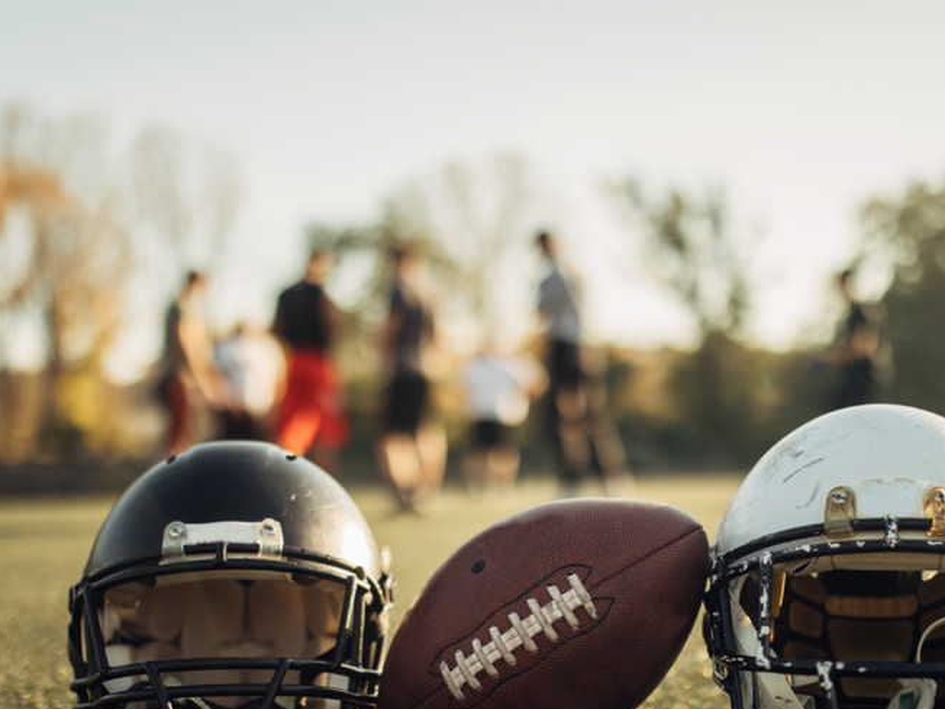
line length the white helmet shell at (879,474) to the black helmet shell at (235,500):
0.470 metres
camera-to-white helmet shell at (879,474) distance:
0.901 metres
